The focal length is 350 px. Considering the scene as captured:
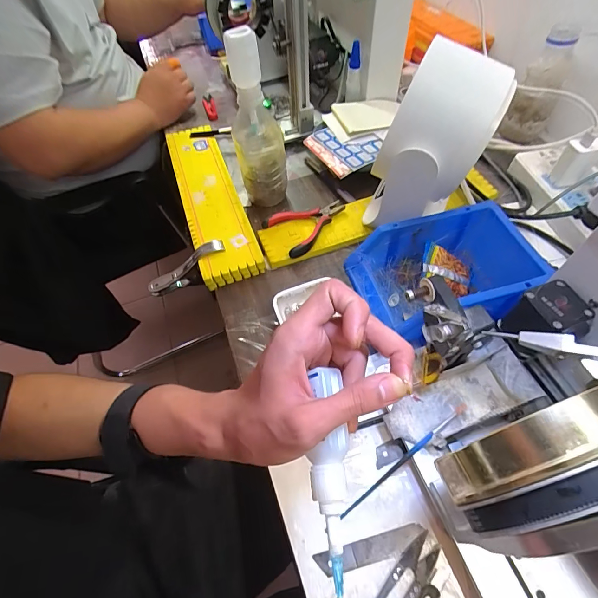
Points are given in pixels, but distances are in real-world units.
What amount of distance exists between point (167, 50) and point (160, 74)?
0.43 m

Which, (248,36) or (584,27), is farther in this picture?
(584,27)

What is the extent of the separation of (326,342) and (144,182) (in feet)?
2.04

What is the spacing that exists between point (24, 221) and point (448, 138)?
745 millimetres

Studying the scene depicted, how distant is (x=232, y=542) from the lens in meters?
0.38

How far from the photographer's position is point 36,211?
0.68m

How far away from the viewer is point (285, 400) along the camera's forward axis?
196mm

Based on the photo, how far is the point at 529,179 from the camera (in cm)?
50.2

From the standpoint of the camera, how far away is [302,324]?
7.89 inches

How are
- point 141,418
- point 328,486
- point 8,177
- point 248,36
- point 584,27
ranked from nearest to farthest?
point 328,486
point 141,418
point 248,36
point 584,27
point 8,177

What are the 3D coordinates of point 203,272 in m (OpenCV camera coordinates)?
(-0.120, -0.034, 0.441)

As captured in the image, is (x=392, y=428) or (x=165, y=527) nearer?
(x=392, y=428)

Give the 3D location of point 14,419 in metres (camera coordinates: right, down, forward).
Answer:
(-0.224, 0.095, 0.275)

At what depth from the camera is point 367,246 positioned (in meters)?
0.40

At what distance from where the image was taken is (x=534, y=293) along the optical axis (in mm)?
294

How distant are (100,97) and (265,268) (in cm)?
49.2

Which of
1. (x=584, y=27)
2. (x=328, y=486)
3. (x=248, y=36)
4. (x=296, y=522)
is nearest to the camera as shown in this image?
(x=328, y=486)

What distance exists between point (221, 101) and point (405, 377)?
784mm

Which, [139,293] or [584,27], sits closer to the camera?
[584,27]

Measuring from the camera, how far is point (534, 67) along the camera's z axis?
0.51 m

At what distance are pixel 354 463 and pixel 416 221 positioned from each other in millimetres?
260

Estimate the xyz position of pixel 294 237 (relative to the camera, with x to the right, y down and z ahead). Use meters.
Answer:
(-0.006, -0.085, 0.484)

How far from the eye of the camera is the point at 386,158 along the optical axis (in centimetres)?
37.4
